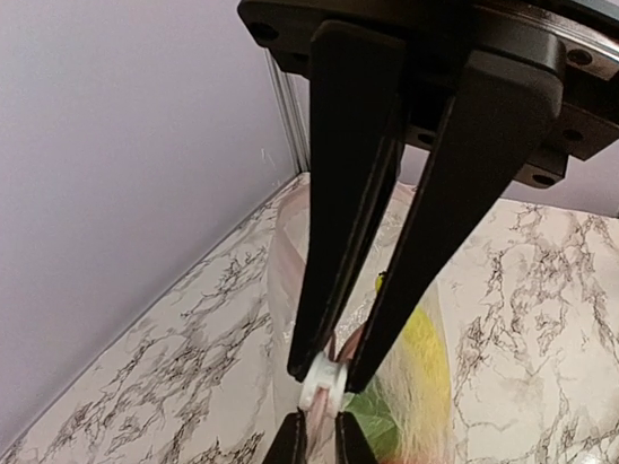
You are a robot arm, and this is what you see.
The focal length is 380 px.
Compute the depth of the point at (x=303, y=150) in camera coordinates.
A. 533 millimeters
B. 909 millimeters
B
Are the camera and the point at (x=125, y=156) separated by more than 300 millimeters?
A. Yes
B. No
A
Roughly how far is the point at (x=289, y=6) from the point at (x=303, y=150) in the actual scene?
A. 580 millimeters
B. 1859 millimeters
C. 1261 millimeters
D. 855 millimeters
D
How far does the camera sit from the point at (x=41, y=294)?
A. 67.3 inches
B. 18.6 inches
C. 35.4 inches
B
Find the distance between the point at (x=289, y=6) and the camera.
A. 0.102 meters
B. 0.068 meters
B
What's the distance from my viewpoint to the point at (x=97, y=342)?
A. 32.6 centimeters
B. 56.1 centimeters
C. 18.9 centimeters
B
